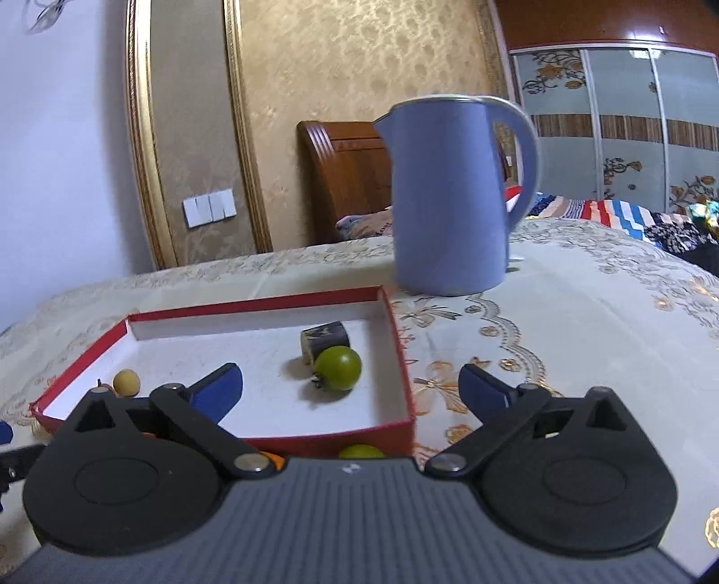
deeper object, the surface at column 355, row 418 vs the surface at column 274, row 444:
The surface at column 355, row 418
deeper object, the surface at column 268, row 289 vs the surface at column 275, row 60:
The surface at column 275, row 60
deeper object, the surface at column 133, row 472 vs the surface at column 361, row 65:
The surface at column 361, row 65
the surface at column 121, row 143 depth value:
0.81 m
